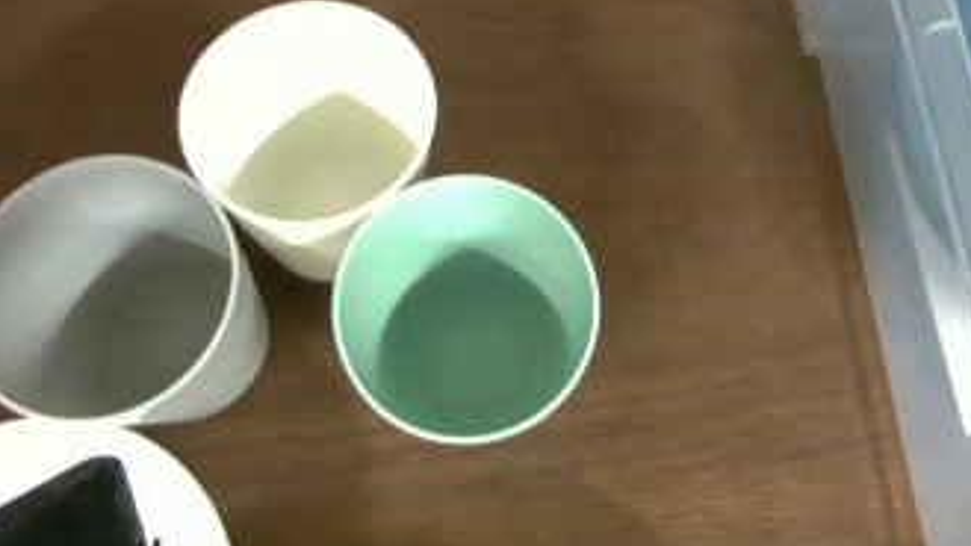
**If this image were split down the middle into two tiles, which tile would lack the white cup at (308,92), left or right?**
right

**From the viewpoint of someone facing the lens, which side is the green cup at (467,296) on when compared to the white cup at (308,92), right or left?**
left

**Tearing strips off a print of this image starting at its top, which of the green cup at (467,296) or the white cup at (308,92) is torn away first?**
the white cup

**If this image were rotated 180 degrees, which side of the green cup at (467,296) would the gripper be on, left or right?**
left

